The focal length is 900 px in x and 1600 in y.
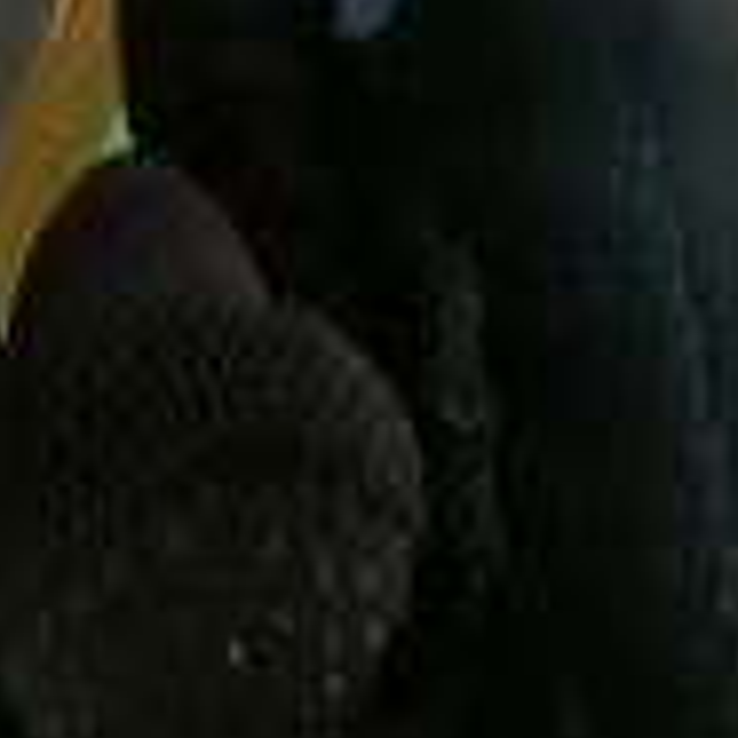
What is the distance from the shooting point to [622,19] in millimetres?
75

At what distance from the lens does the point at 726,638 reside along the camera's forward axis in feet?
0.215

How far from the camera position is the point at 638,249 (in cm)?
7.0

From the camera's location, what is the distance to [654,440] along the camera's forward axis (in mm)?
68
